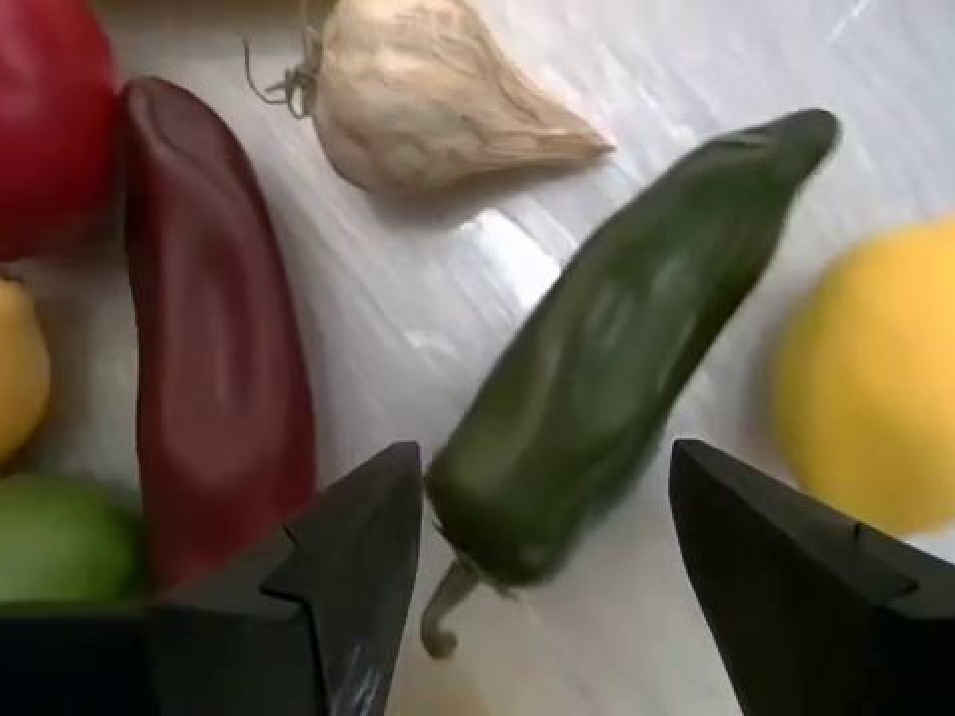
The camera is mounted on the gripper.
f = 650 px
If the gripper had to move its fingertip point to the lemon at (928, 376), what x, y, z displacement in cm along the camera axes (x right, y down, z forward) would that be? (7.4, -1.6, 1.4)
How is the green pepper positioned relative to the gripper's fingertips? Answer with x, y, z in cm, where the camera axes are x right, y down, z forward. (0.0, 0.2, 2.3)
